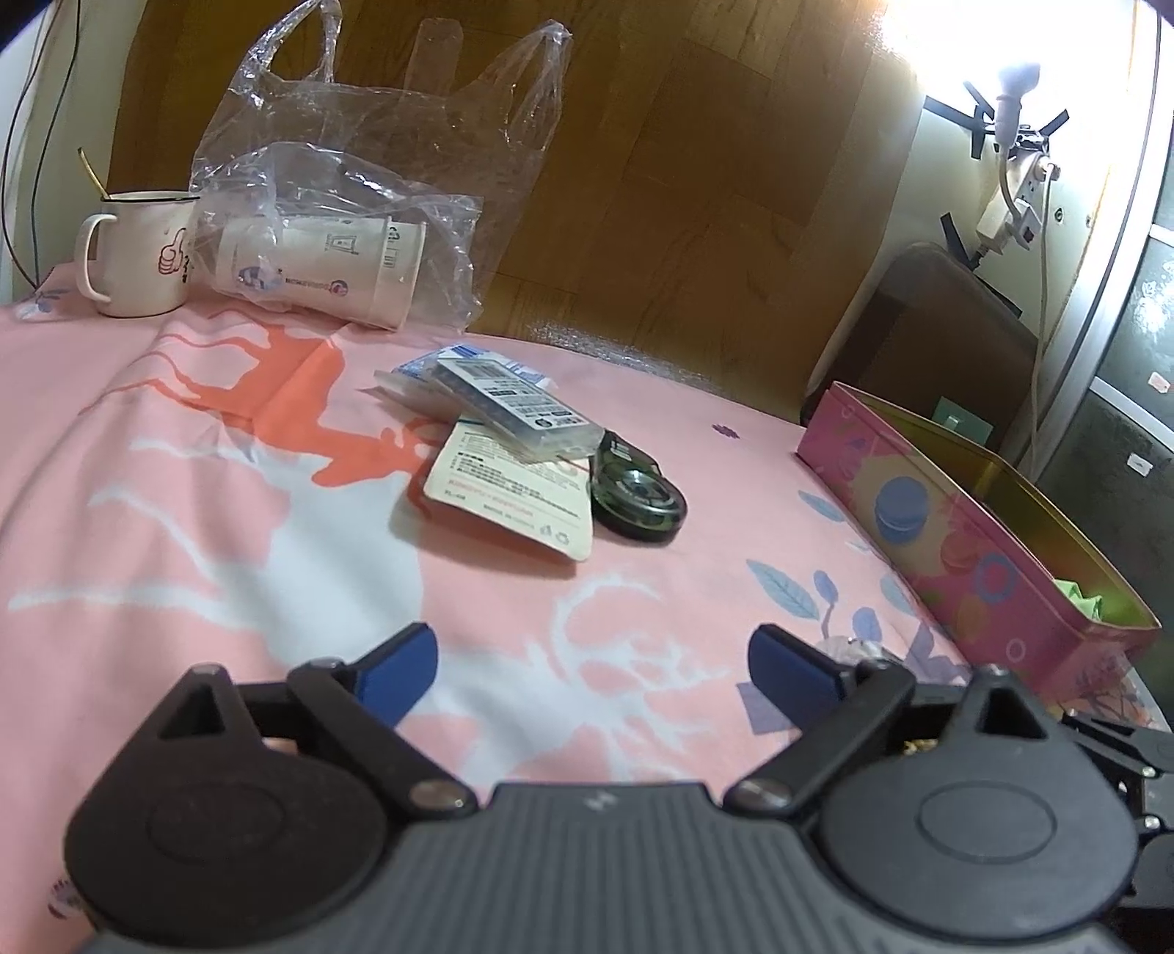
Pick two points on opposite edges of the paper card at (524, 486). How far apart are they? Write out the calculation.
Actual size ≈ 6.7 cm
Edges: (441, 451), (590, 514)
Size in pixels = √((590 − 441)² + (514 − 451)²) = 162 px
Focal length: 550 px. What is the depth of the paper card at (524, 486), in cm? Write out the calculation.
Depth = focal length × actual size / size in pixels = 550 × 6.7 / 162 = 22.7 cm
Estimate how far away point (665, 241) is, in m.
0.44
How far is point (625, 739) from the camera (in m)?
0.15
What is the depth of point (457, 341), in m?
0.39
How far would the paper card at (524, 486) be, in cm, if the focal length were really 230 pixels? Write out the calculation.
Depth = focal length × actual size / size in pixels = 230 × 6.7 / 162 = 9.5 cm
